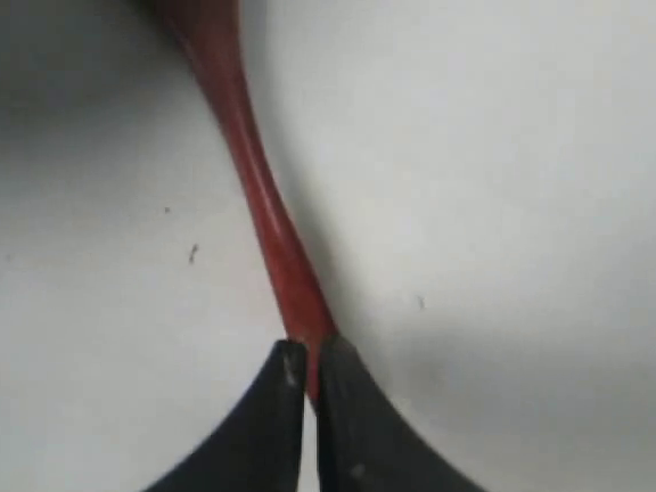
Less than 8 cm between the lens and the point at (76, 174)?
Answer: No
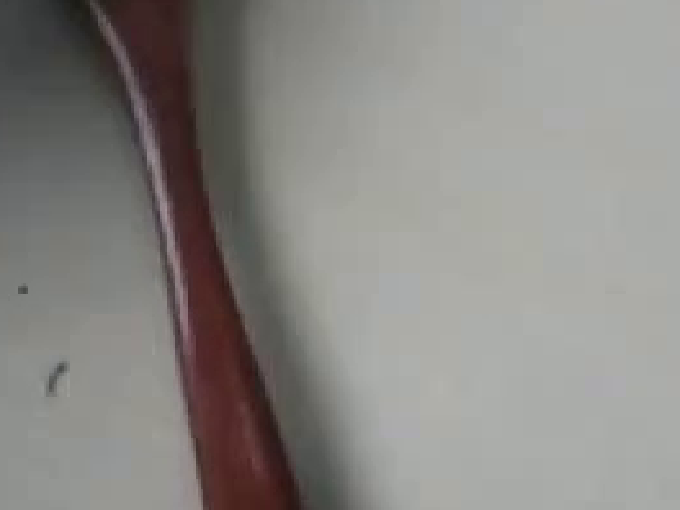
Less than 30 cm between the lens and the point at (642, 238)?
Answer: Yes
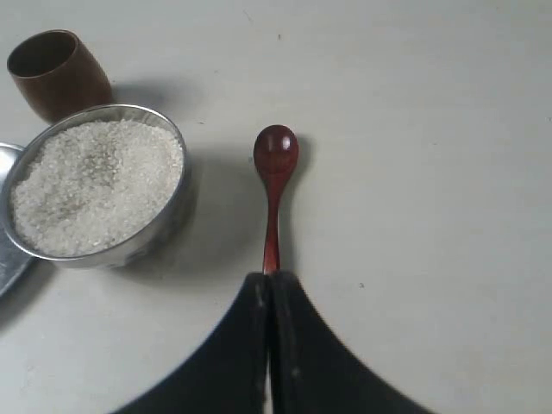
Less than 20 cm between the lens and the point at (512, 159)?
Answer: No
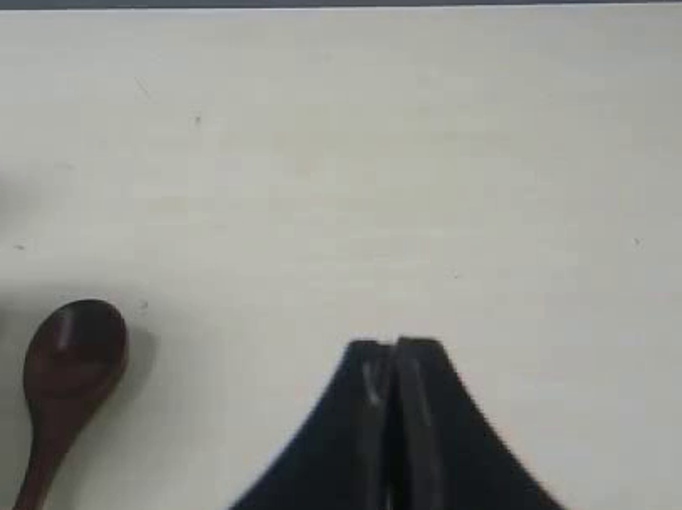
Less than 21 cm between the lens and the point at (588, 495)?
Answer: No
